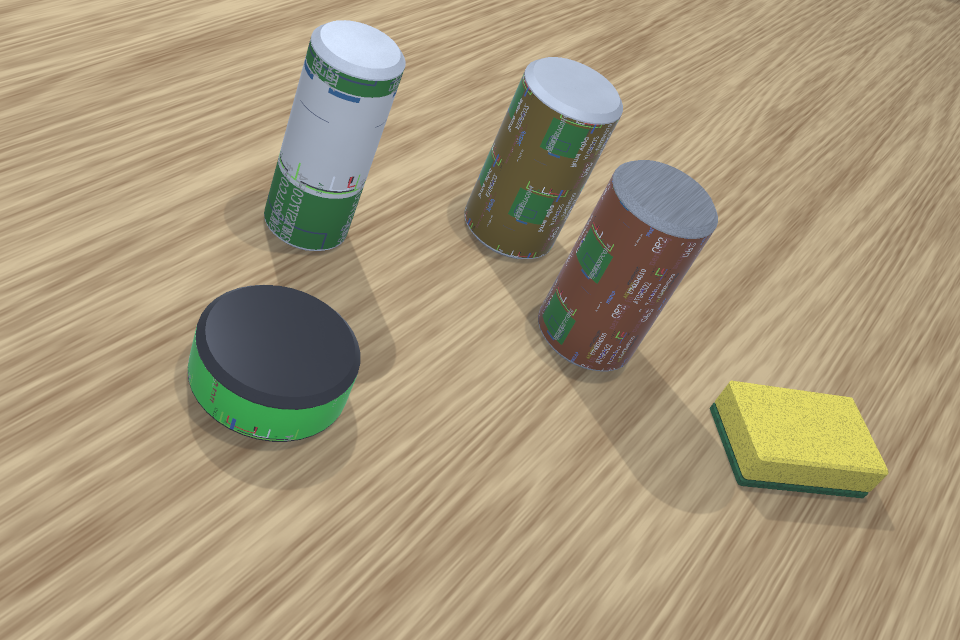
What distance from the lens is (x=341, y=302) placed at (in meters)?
0.619

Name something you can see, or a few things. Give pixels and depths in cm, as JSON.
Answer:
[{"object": "can", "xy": [626, 264], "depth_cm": 59.2}]

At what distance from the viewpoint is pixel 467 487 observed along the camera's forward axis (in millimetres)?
554

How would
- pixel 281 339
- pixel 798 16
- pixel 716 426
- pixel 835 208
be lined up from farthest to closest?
1. pixel 798 16
2. pixel 835 208
3. pixel 716 426
4. pixel 281 339

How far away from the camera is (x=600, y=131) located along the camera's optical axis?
25.06 inches

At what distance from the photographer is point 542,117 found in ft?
2.068

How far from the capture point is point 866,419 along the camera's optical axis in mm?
716

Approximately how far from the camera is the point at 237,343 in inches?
20.54

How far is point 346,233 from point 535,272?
0.134 m

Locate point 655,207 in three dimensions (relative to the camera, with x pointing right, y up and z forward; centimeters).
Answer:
(9.7, 6.2, 57.8)

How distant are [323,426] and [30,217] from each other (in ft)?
0.680

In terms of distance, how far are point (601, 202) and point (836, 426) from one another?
0.687 ft

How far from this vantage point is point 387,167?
728 millimetres

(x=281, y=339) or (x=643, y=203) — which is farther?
(x=643, y=203)

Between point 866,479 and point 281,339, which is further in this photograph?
point 866,479

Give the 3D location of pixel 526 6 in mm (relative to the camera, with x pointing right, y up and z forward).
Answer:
(44, 294, 979)

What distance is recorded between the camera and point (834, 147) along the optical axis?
99.6cm

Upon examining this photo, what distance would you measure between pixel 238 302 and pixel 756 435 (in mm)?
309
